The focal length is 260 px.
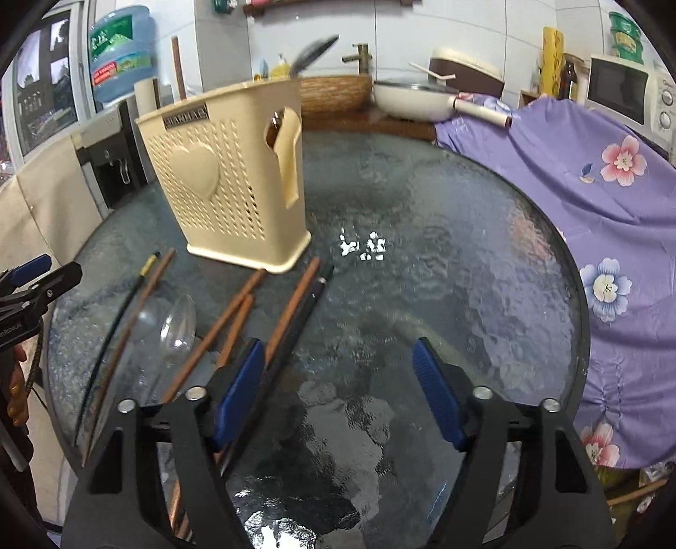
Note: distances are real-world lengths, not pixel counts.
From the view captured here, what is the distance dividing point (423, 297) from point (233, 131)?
0.186 metres

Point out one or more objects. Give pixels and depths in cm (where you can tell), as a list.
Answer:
- dark chopstick [296,330]: 18.0 cm
- cream perforated utensil holder [230,177]: 16.8 cm
- white pan [412,101]: 61.1 cm
- purple flowered cloth [591,202]

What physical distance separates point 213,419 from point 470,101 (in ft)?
2.842

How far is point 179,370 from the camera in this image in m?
0.158

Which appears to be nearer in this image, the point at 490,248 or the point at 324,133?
the point at 490,248

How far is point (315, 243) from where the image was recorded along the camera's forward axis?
0.257m

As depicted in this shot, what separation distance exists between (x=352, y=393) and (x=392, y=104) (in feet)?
2.577

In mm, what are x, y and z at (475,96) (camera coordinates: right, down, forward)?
(449, -573, 614)

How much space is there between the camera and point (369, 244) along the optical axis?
25.4 cm

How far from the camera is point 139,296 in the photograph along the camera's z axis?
213 mm

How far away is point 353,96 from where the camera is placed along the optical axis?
705mm

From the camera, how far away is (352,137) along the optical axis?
552 millimetres

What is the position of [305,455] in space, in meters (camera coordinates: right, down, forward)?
(-0.018, 0.104, 0.121)

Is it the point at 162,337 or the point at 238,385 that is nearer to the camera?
the point at 238,385

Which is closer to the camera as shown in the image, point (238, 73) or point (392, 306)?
point (392, 306)

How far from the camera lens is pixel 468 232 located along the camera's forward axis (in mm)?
266

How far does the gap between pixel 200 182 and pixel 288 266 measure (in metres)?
0.105

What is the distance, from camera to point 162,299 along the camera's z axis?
209mm
